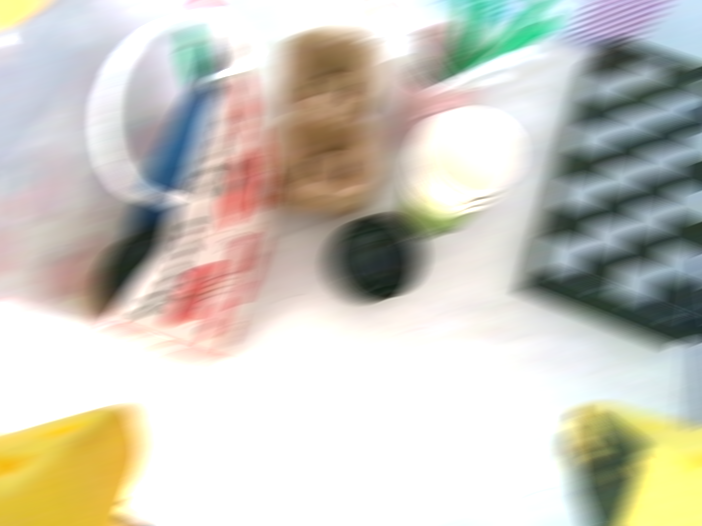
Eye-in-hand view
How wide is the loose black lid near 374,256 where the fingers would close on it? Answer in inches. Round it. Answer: Looks like 4 inches.
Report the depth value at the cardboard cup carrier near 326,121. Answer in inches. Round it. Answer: Maybe 18 inches.
